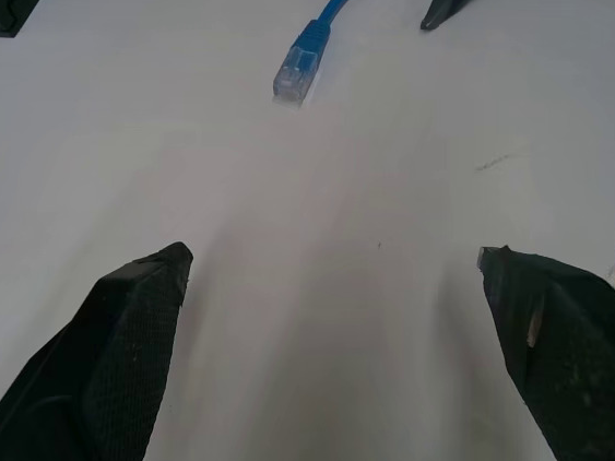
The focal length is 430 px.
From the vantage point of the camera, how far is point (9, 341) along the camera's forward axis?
5.13 inches

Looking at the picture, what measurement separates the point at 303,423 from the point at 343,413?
11 millimetres

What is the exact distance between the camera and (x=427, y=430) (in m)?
0.113

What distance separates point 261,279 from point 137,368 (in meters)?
0.065

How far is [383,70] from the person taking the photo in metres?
0.170

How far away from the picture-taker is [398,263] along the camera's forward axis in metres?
0.135

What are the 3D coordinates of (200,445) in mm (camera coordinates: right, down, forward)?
(-28, 57, 113)

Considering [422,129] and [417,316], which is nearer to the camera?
[417,316]

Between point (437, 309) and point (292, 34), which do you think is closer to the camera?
point (437, 309)

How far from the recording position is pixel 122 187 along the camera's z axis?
0.501 ft

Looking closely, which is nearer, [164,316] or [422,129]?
[164,316]

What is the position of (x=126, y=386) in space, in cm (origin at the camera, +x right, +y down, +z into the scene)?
(-2.9, 2.5, 6.8)

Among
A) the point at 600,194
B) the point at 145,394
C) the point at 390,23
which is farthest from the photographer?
the point at 390,23

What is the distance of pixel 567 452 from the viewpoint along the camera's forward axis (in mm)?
69

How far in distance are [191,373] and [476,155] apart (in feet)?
0.385

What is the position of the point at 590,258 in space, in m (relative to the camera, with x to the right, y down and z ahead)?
(0.087, 0.009, 0.134)

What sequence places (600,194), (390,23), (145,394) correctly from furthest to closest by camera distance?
(390,23) → (600,194) → (145,394)

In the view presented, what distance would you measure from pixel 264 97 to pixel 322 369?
0.104m

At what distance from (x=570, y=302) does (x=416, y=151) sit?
9.3cm

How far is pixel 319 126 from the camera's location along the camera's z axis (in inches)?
6.30

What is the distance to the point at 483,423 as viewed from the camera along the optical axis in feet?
0.366

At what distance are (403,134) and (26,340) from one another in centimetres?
14.2

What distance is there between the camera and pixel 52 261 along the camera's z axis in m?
0.142
